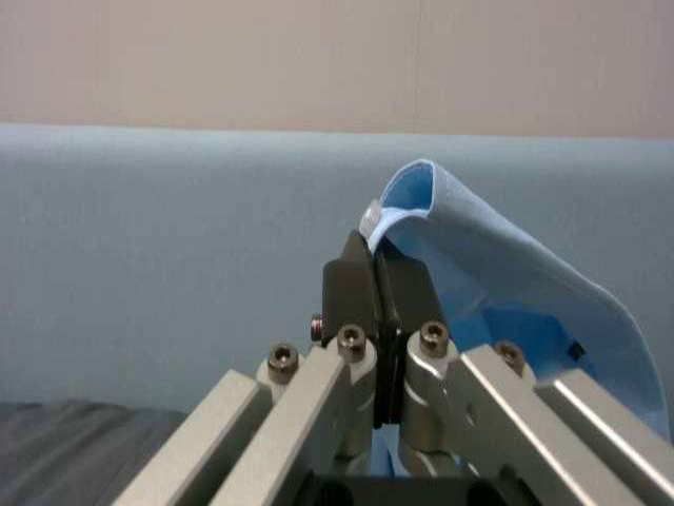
distance from camera to the point at <499, 98> ... 60.6 centimeters
the point at <293, 129> camera range ... 63.7 centimeters
proximity winner the point at <31, 357> vs the point at <86, 444> ... The point at <86, 444>
